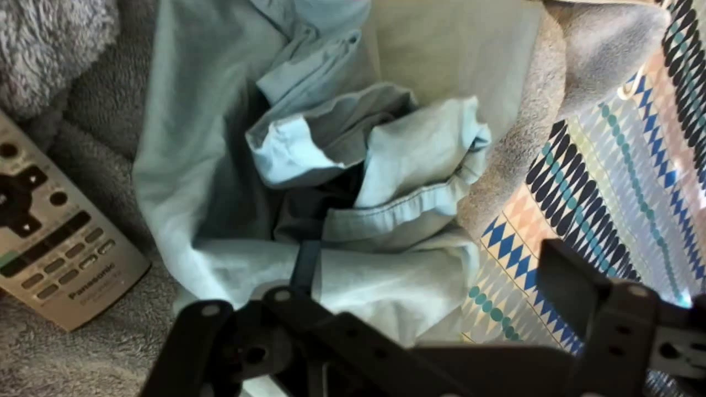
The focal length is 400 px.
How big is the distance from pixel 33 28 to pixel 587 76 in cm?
49.9

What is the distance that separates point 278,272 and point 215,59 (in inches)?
4.85

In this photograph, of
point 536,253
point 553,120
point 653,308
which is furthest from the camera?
point 536,253

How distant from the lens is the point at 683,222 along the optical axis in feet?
2.51

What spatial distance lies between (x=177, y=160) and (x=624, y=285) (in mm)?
194

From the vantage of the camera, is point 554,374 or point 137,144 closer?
point 554,374

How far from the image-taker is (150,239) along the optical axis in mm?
232

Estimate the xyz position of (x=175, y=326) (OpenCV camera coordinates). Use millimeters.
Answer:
(-45, 31, 101)

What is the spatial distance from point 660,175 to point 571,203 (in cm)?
24.1

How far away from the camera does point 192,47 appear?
21.5 cm

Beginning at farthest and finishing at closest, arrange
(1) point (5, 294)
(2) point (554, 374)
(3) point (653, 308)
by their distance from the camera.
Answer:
(1) point (5, 294)
(3) point (653, 308)
(2) point (554, 374)

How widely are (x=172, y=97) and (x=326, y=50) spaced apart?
0.08 meters

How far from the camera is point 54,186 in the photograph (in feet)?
0.59

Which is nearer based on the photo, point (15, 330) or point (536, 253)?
point (15, 330)

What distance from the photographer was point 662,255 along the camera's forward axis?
756 millimetres

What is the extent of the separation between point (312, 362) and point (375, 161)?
128 millimetres

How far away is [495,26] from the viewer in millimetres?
325

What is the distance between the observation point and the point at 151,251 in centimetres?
23.5

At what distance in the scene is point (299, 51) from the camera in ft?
0.83

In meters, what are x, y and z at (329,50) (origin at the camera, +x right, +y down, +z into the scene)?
(-0.014, -0.080, 0.214)

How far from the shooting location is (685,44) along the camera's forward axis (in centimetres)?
61.9

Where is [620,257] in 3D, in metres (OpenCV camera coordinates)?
(0.444, 0.094, 0.682)

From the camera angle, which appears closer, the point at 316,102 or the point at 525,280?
the point at 316,102
